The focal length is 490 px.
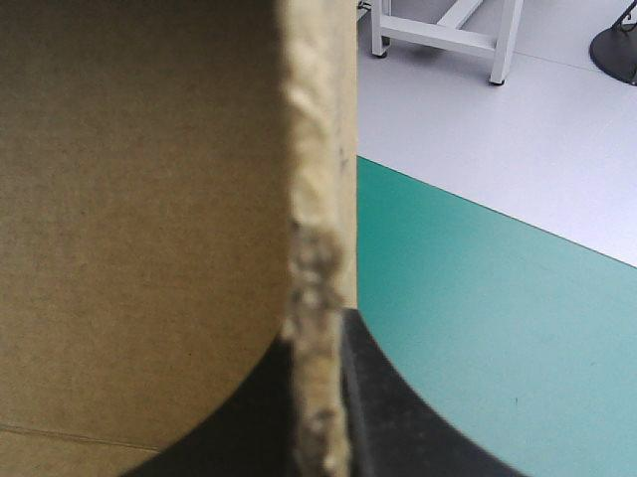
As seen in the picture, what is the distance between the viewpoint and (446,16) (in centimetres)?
209.9

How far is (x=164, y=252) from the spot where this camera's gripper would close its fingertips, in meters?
0.09

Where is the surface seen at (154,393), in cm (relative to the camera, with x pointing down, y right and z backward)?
(7.4, -6.7, -20.5)

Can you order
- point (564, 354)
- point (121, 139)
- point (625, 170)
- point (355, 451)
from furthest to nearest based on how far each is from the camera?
point (625, 170)
point (564, 354)
point (121, 139)
point (355, 451)

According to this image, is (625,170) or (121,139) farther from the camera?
(625,170)

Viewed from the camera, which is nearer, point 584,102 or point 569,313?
point 569,313

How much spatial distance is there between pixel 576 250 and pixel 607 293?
0.06 metres

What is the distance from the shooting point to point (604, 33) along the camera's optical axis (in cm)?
205.4

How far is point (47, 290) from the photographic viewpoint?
19.7 cm

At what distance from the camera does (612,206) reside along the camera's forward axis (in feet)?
4.93

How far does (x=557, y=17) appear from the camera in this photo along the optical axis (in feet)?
7.27

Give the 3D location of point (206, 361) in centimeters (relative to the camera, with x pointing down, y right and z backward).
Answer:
(5.9, -4.5, -20.0)

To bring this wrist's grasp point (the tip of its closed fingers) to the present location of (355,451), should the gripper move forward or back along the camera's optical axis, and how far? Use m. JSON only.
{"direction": "back", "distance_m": 0.055}

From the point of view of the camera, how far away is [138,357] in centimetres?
20.2

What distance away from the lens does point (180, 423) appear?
0.21 metres

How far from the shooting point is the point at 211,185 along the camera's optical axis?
0.603 ft

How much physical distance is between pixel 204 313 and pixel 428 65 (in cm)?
206.5

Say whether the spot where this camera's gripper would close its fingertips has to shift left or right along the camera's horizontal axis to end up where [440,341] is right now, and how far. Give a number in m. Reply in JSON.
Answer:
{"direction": "right", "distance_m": 0.130}

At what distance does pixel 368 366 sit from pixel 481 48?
2052mm

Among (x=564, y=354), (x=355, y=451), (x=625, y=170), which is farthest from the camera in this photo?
(x=625, y=170)

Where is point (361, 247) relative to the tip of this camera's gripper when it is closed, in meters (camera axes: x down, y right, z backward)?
(0.009, 0.054, -0.495)

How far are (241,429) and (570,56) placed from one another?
2.31 m

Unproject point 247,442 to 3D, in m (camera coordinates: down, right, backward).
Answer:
(0.031, -0.009, -0.066)

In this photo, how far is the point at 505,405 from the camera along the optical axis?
47.7 centimetres

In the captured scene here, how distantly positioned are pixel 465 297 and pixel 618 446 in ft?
0.63

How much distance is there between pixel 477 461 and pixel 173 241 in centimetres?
14.9

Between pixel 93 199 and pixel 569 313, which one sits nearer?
pixel 93 199
